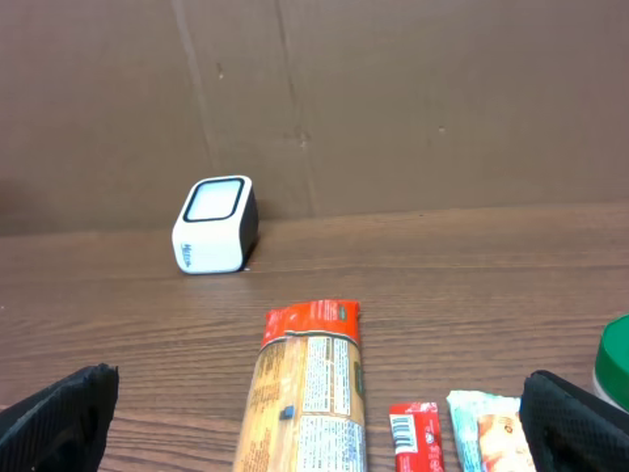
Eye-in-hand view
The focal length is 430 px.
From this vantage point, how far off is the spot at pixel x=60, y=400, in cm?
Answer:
7.8 cm
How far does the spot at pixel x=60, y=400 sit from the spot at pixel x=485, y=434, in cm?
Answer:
22.1 cm
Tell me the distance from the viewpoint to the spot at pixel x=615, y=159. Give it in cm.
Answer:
52.7 cm
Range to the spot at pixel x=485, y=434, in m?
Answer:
0.230 m
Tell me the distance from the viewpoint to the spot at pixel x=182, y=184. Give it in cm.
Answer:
67.8 cm
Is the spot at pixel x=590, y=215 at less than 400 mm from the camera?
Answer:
no
